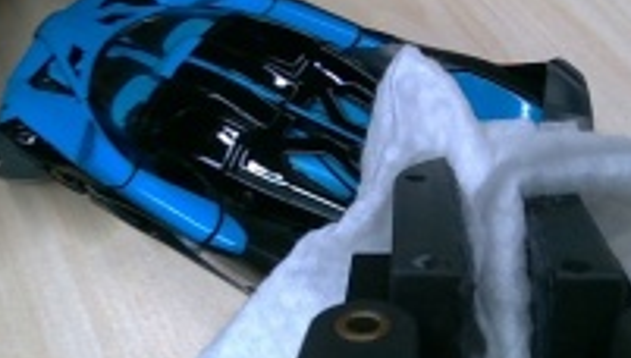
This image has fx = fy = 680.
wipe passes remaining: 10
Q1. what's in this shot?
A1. A black gripper holds a white cloth over a blue and black model car.

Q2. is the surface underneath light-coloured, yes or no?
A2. Yes, it's pale wood.

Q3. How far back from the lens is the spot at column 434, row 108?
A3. 4 inches

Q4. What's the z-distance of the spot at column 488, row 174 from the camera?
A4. 4 inches

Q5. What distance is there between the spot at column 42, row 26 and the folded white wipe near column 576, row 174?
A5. 6 inches

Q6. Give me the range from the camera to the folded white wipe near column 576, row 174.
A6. 4 inches

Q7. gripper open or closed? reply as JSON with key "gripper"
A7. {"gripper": "closed"}

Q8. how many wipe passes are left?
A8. There are 10 wipe passes left.

